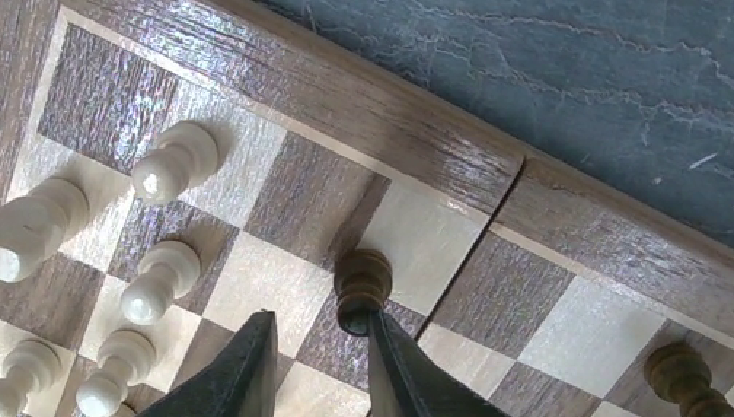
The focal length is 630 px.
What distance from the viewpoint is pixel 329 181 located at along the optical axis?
16.5cm

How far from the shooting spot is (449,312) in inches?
6.96

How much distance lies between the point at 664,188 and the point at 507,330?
0.064m

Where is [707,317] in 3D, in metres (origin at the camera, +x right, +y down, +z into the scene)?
(0.094, 0.030, 0.177)

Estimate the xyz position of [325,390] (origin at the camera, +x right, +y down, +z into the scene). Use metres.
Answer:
(-0.013, 0.055, 0.186)

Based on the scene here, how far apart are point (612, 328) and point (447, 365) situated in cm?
4.7

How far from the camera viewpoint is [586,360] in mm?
181

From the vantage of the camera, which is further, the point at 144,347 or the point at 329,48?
the point at 144,347

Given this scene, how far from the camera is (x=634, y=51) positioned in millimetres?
179

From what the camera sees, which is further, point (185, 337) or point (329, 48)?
point (185, 337)

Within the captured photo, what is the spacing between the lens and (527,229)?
168 millimetres

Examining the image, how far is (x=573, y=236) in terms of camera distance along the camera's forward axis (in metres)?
0.169

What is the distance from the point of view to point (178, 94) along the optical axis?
159mm

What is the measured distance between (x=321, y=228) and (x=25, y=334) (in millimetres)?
98

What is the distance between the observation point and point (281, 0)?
175 mm

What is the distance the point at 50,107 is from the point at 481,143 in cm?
11.1

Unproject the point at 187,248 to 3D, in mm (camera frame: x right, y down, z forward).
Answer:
(-49, 11, 170)

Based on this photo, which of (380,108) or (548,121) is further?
(548,121)

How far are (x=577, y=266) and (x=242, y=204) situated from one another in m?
0.092

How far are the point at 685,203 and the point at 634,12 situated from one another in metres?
0.059

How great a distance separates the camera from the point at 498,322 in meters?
0.178
